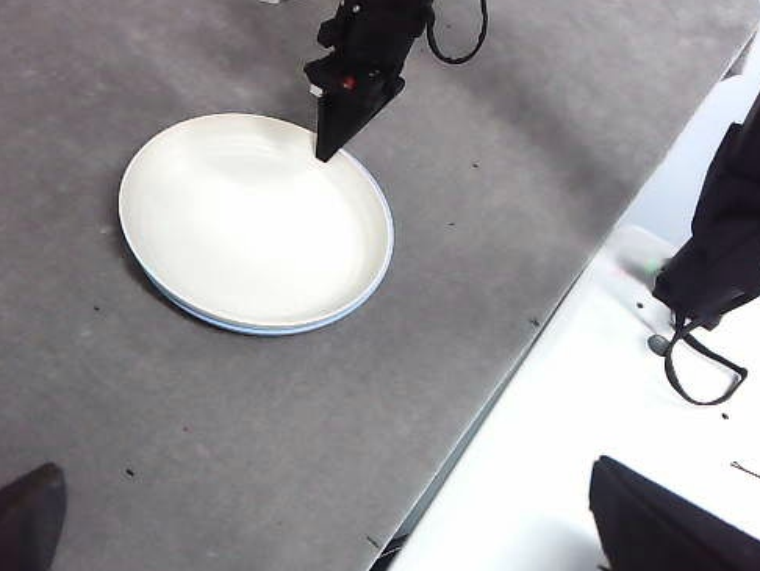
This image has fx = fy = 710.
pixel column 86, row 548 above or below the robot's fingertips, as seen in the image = below
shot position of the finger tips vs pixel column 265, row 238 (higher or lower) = lower
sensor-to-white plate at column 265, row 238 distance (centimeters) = 55
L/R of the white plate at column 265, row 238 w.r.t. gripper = left
